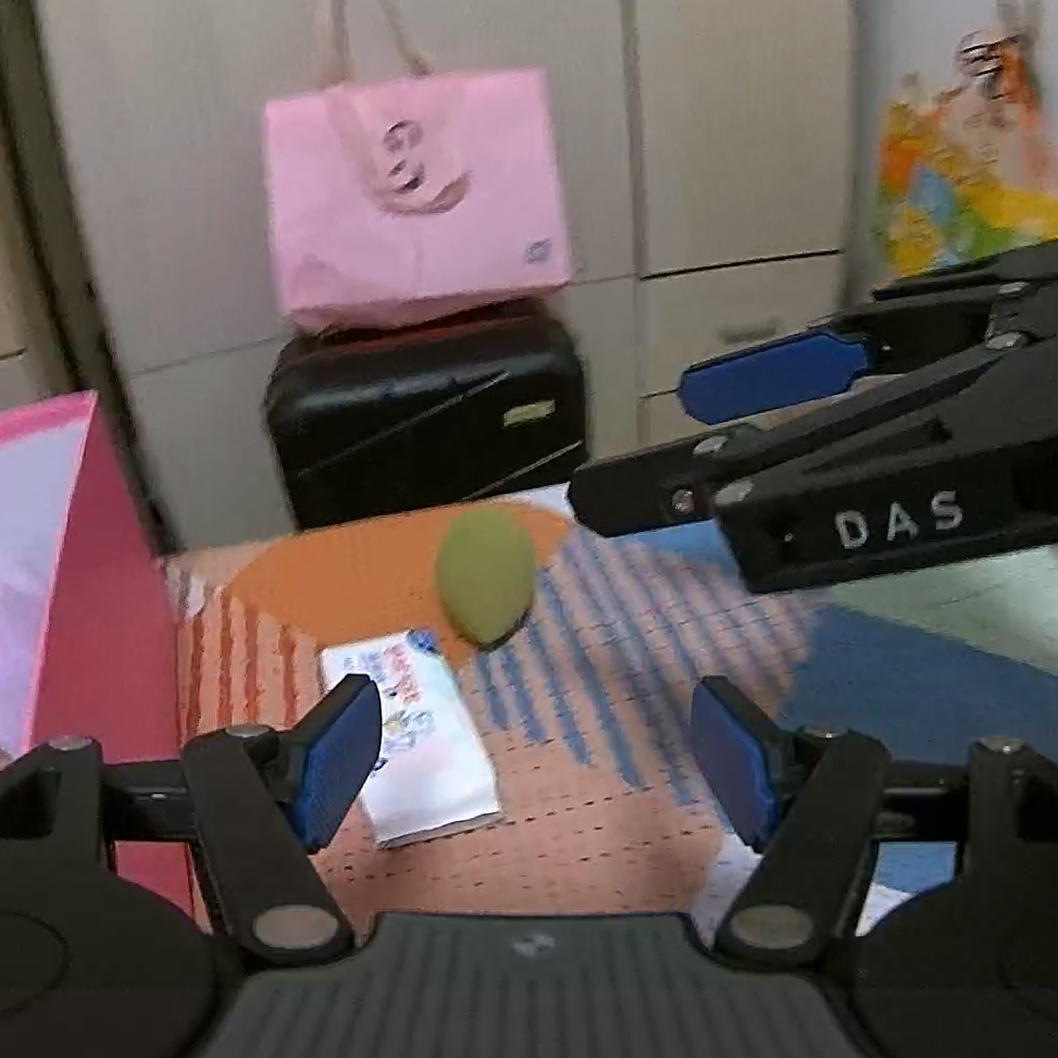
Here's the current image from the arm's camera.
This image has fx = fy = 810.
If the image were rotated a full 360 degrees, which side would the pink box seen at [32, 482] be on, right or left? Left
Where should a robot be, right or left of the pink box seen at [32, 482], to pull it away from the side edge of the picture it's nearest? Right
